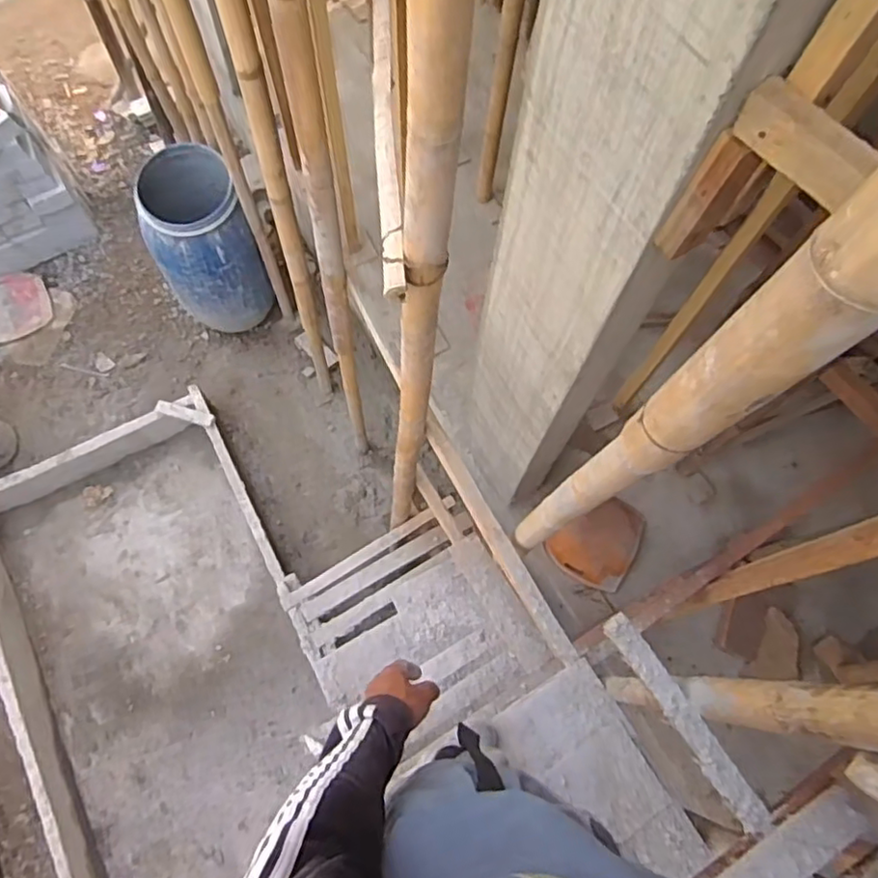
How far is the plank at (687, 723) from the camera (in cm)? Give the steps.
Edge pixels: (612, 617), (765, 833)
True size ≈ 40.6 cm
Size in pixels = √((765 − 612)² + (833 − 617)²) = 265 px
Focal length ≈ 630 px
Distance = focal length × true size / size in pixels = 630 × 40.6 / 265 = 96.5 cm
